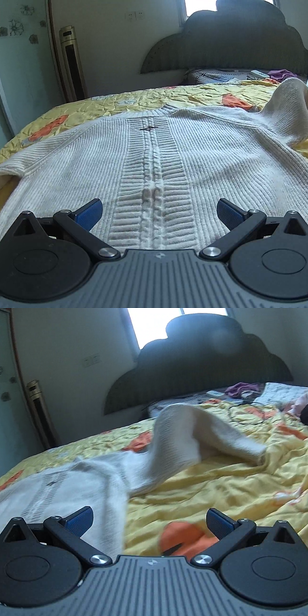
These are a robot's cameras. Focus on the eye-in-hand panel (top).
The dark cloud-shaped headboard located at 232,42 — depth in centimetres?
123.1 cm
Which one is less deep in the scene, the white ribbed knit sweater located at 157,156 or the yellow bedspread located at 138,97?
the white ribbed knit sweater
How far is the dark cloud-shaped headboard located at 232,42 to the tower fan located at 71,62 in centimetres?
136.3 cm
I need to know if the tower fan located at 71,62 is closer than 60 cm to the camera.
no
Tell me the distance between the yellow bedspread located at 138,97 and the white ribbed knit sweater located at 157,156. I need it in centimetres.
43.6 cm
